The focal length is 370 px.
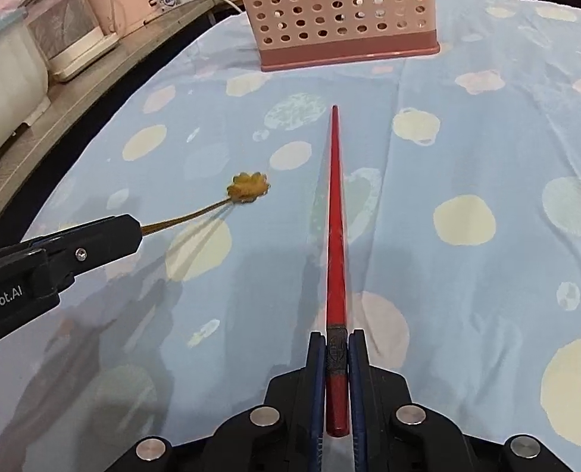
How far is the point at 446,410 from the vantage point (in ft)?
0.412

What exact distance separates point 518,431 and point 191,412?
145 millimetres

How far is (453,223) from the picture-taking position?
0.180 m

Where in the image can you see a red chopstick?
(334, 222)

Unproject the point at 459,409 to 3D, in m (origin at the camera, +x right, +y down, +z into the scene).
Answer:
(0.066, 0.070, 0.124)

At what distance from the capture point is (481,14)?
1.166 feet

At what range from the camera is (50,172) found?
399 millimetres

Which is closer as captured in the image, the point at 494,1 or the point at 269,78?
the point at 269,78

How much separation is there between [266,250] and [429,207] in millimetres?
93

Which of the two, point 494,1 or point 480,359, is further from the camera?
point 494,1

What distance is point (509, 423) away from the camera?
0.113m

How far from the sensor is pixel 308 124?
10.74 inches

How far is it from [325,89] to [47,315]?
0.957 ft

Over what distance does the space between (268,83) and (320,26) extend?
7.5 centimetres

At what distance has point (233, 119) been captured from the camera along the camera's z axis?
0.312 metres

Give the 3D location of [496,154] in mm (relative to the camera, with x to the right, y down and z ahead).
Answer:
(126, -53, 201)

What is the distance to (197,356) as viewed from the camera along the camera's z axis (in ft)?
0.581

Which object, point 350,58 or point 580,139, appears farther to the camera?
point 350,58
